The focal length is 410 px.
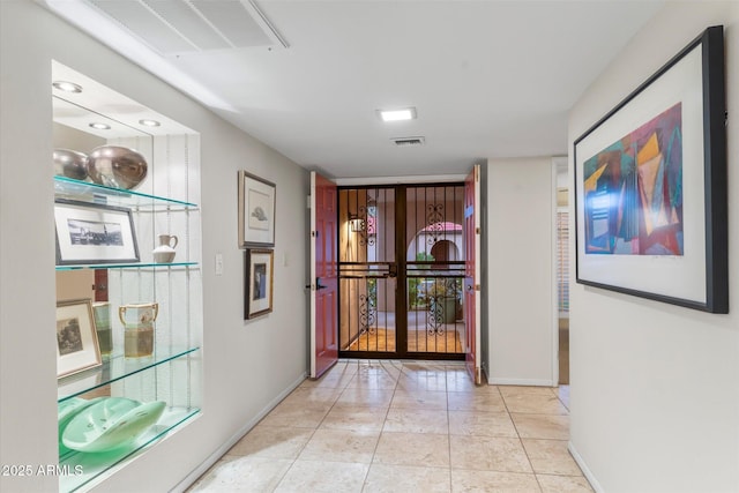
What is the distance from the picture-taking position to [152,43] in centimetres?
171

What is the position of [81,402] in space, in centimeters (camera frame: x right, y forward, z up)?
(-133, 189, -72)

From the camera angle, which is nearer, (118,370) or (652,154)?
(652,154)

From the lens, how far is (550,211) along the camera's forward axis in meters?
3.99

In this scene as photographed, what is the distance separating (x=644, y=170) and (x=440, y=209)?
349cm

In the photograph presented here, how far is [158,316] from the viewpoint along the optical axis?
2393 mm

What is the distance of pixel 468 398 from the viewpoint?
12.1 ft

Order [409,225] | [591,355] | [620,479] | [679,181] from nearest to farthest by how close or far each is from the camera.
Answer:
[679,181] < [620,479] < [591,355] < [409,225]

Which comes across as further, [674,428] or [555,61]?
[555,61]

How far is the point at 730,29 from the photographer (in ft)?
3.83

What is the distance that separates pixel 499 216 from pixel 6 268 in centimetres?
371

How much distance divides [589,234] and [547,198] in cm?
197

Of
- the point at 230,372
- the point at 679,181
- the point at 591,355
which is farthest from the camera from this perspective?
the point at 230,372

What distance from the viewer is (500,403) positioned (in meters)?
3.57

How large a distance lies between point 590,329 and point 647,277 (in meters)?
0.79

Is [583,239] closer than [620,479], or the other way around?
[620,479]

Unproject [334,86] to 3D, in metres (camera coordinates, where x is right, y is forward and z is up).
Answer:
(-0.19, 2.20, 0.86)

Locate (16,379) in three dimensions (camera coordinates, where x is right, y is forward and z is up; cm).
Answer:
(-116, 135, -44)

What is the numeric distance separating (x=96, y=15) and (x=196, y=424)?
6.85ft

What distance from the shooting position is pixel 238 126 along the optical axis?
2895mm

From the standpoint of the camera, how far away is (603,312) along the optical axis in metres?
2.09

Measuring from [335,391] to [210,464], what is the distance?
1551mm

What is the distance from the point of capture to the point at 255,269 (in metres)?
3.15
